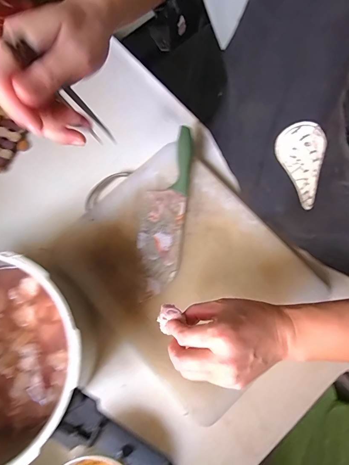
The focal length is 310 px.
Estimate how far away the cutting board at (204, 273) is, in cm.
48.3
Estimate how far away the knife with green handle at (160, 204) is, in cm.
49.1
